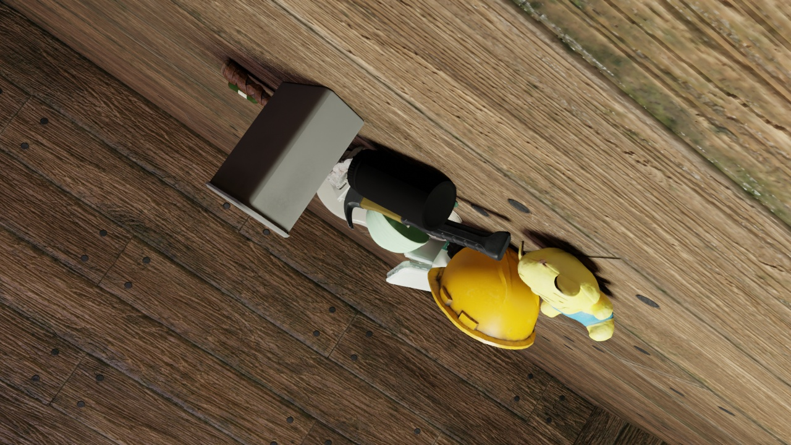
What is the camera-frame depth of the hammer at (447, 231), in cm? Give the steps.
Edges: (343, 205), (506, 250)
True size across the view ≈ 29.2 cm
Size in pixels = √((506 − 343)² + (250 − 205)²) = 169 px
Focal length ≈ 570 px
Distance from the camera = focal length × true size / size in pixels = 570 × 29.2 / 169 = 98.5 cm
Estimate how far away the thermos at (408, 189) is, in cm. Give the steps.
Edges: (351, 162), (452, 209)
True size across the view ≈ 18.9 cm
Size in pixels = √((452 − 351)² + (209 − 162)²) = 111 px
Distance from the camera = focal length × true size / size in pixels = 570 × 18.9 / 111 = 97.1 cm
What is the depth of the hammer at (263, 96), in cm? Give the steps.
Edges: (221, 68), (358, 150)
True size across the view ≈ 30.2 cm
Size in pixels = √((358 − 221)² + (150 − 68)²) = 160 px
Distance from the camera = focal length × true size / size in pixels = 570 × 30.2 / 160 = 107.6 cm
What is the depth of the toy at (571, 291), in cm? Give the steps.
Edges: (517, 264), (613, 313)
True size across the view ≈ 17.0 cm
Size in pixels = √((613 − 517)² + (313 − 264)²) = 108 px
Distance from the camera = focal length × true size / size in pixels = 570 × 17.0 / 108 = 89.7 cm
